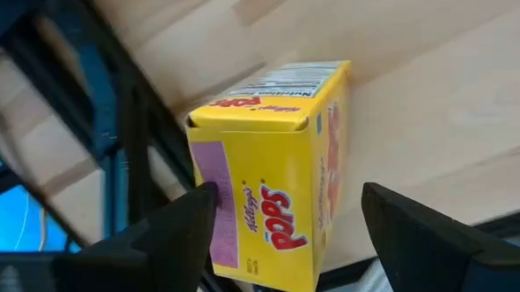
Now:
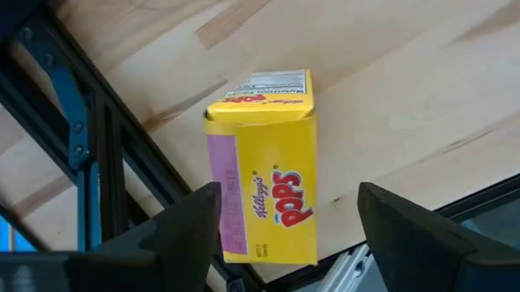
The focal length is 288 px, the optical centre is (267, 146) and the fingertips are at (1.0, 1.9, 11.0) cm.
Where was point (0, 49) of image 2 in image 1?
[25, 21]
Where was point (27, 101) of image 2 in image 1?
[53, 79]
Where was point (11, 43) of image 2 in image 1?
[36, 16]
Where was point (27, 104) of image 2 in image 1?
[53, 83]
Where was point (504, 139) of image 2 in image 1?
out of view
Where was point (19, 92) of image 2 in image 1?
[44, 69]
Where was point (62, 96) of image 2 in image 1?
[89, 75]
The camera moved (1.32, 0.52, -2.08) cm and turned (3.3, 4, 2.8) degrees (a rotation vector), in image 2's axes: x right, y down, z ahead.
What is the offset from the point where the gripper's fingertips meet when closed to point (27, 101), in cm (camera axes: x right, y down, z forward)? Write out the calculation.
Same point in image 1: (53, 79)
Lens distortion: small
Corrected for the turn = (53, 79) rotated by (-3.3, -4, -2.8) degrees = (20, 104)
Parallax in x = 20 - 27 = -7 px, too small to triangulate
Estimated depth: about 20.7 cm
Right of the camera: about -17.5 cm
Down from the camera: about -3.3 cm
Offset = (right, down, depth) - fingertips = (-17.5, -3.3, 20.7) - (1.0, 1.9, 11.0) = (-18.5, -5.2, 9.7) cm
Between the fingers? no
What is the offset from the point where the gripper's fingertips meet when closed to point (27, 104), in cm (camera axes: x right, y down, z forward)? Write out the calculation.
Same point in image 1: (53, 83)
Lens distortion: small
Corrected for the turn = (53, 83) rotated by (-3.3, -4, -2.8) degrees = (20, 109)
Parallax in x = 20 - 27 = -7 px, too small to triangulate
Estimated depth: about 20.7 cm
Right of the camera: about -17.5 cm
Down from the camera: about -3.1 cm
Offset = (right, down, depth) - fingertips = (-17.5, -3.1, 20.7) - (1.0, 1.9, 11.0) = (-18.5, -5.0, 9.7) cm
Between the fingers? no
